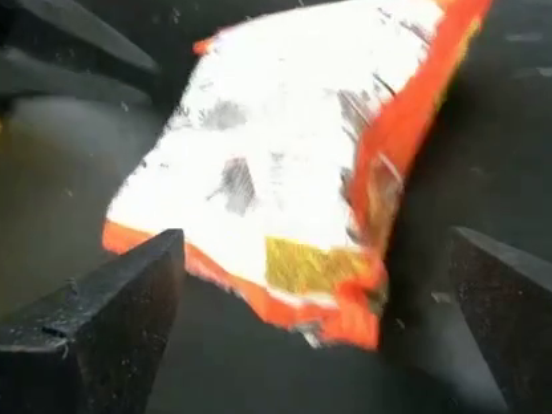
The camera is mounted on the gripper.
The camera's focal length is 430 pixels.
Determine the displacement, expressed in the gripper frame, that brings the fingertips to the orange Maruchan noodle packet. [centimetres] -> Left by 1.4cm / up by 1.3cm / forward by 2.2cm
